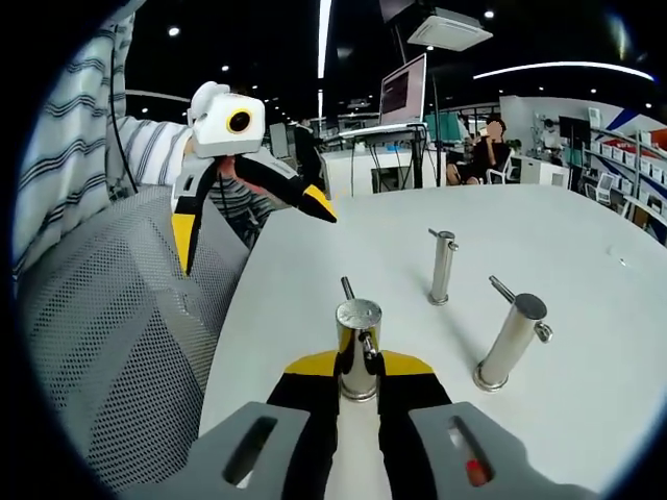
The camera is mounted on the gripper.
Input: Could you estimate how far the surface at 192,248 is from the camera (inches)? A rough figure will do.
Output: 5 in.
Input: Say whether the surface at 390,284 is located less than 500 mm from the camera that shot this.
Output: Yes.
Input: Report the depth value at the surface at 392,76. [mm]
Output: 626 mm.
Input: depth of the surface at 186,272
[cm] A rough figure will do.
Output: 12 cm.
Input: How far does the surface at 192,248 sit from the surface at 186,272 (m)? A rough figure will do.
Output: 0.02 m.
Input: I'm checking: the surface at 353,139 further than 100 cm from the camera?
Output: No.
